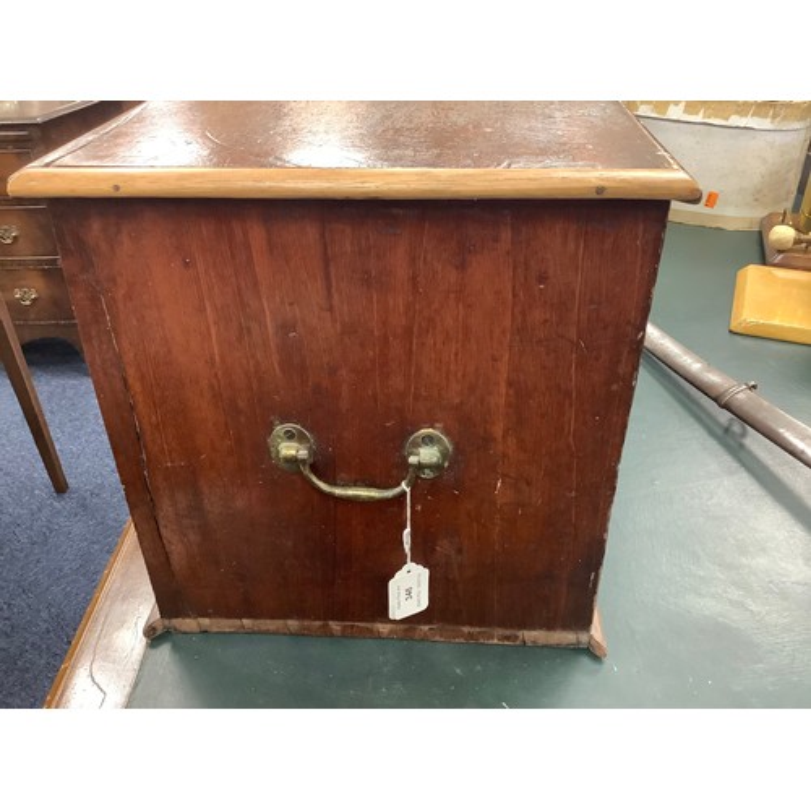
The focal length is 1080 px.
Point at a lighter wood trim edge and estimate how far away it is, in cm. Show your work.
Location: (359, 184)
Endpoints: (8, 184), (695, 184)
Size in pixels = 695 - 8 = 687 px
Physical size ~ 35.8 cm
Depth = focal length * physical size / size in pixels = 1080 * 35.8 / 687 = 56.3 cm
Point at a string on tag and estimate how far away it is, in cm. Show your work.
Location: (407, 524)
Endpoints: (406, 482), (407, 565)
Size in pixels = sqrt((407 - 406)**2 + (565 - 482)**2) = 83 px
Physical size ~ 5.3 cm
Depth = focal length * physical size / size in pixels = 1080 * 5.3 / 83 = 69.0 cm
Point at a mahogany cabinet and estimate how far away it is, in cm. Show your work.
Location: (367, 351)
Endpoints: (17, 195), (625, 419)
Size in pixels = sqrt((625 - 17)**2 + (419 - 195)**2) = 648 px
Physical size ~ 37.9 cm
Depth = focal length * physical size / size in pixels = 1080 * 37.9 / 648 = 63.2 cm
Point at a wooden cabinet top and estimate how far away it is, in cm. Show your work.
Location: (365, 154)
Endpoints: (10, 184), (667, 154)
Size in pixels = sqrt((667 - 10)**2 + (184 - 154)**2) = 658 px
Physical size ~ 36.4 cm
Depth = focal length * physical size / size in pixels = 1080 * 36.4 / 658 = 59.7 cm
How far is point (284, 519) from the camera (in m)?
0.695
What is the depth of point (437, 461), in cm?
65.0
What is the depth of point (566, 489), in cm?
66.8
